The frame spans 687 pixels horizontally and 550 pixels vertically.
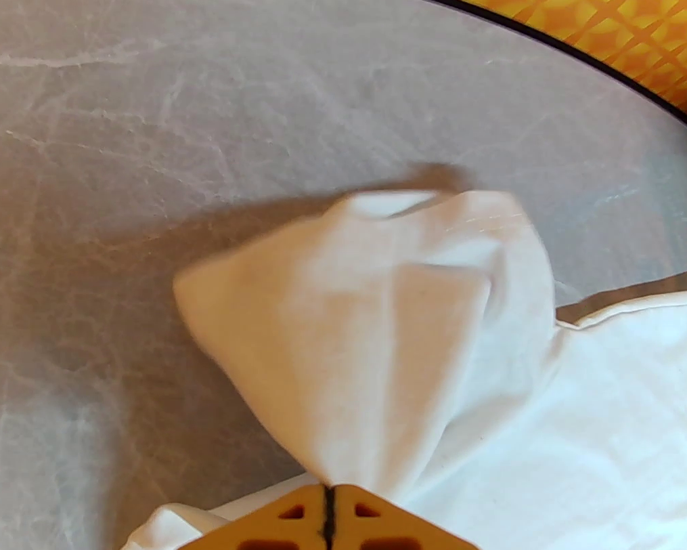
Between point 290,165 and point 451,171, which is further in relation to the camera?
point 451,171

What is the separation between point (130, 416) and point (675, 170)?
1.843 feet

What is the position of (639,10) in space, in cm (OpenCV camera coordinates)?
(29.9, -25.6, 30.4)

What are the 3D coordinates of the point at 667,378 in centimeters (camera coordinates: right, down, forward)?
(27.7, 8.8, 29.8)

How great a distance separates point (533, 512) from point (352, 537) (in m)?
0.200

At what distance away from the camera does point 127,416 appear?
0.487 ft

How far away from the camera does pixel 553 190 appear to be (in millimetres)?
275

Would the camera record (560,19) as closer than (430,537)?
No

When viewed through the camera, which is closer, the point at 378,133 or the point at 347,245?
the point at 347,245

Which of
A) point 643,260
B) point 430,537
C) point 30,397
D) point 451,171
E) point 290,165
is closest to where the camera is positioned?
point 430,537

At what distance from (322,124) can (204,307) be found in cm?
10.6

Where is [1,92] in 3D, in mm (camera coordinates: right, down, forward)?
(-159, -86, 150)

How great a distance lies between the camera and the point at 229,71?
199mm

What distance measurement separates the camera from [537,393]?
221 millimetres

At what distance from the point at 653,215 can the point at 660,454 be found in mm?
214

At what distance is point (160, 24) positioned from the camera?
191 mm

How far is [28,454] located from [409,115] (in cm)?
24.5

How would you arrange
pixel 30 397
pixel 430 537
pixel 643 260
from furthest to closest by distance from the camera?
pixel 643 260
pixel 30 397
pixel 430 537

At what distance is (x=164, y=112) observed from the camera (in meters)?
0.181

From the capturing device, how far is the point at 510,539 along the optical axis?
20.1cm

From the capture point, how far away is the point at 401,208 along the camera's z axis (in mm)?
203

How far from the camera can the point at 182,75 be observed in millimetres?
189

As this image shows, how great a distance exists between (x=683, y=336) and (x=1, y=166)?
0.510m
